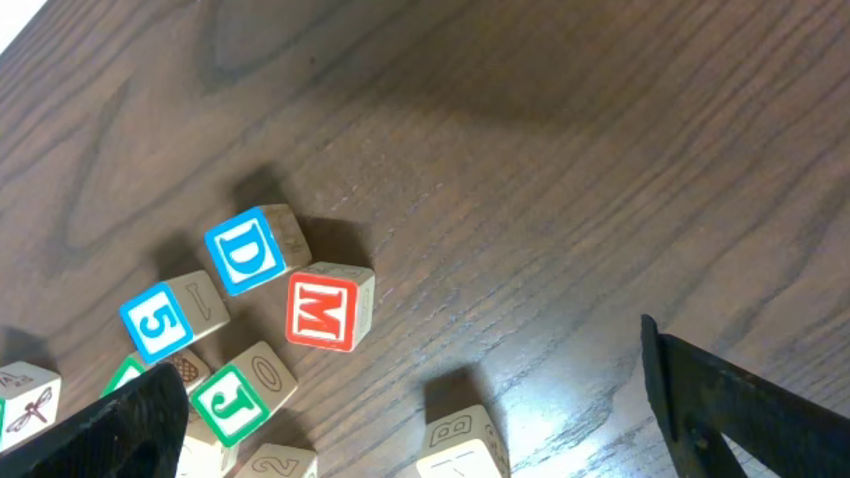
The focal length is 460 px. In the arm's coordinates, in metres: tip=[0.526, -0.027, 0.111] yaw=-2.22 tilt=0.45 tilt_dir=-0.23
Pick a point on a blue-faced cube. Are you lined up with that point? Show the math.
Blue-faced cube: at (257, 246)
Where the gripper would land: (451, 296)
Offset right in the image ≈ -0.080 m
Offset up in the image ≈ 0.024 m
Image right, in the arm's axes = (cos(yaw), sin(yaw)) = (cos(-2.22), sin(-2.22)) = (-0.605, -0.797)
Image up, in the arm's axes = (-sin(yaw), cos(yaw)) = (0.797, -0.605)
Move = offset right · image right + offset up · image up = -0.080 · (-0.605, -0.797) + 0.024 · (0.797, -0.605) = (0.068, 0.049) m
New position = tip + move = (0.526, -0.027) + (0.068, 0.049) = (0.594, 0.022) m
Distance to move = √(0.068² + 0.049²) = 0.084 m
Lined up (within 0.02 m)? 0.084 ≥ 0.02, so no
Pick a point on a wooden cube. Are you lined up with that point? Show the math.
Wooden cube: at (9, 396)
Where the gripper would land: (451, 296)
Offset right in the image ≈ -0.221 m
Offset up in the image ≈ -0.056 m
Image right, in the arm's axes = (cos(yaw), sin(yaw)) = (cos(-2.22), sin(-2.22)) = (-0.605, -0.797)
Image up, in the arm's axes = (-sin(yaw), cos(yaw)) = (0.797, -0.605)
Move = offset right · image right + offset up · image up = -0.221 · (-0.605, -0.797) + (-0.056) · (0.797, -0.605) = (0.089, 0.210) m
New position = tip + move = (0.526, -0.027) + (0.089, 0.210) = (0.615, 0.183) m
Distance to move = √(0.089² + 0.210²) = 0.228 m
Lined up (within 0.02 m)? 0.228 ≥ 0.02, so no
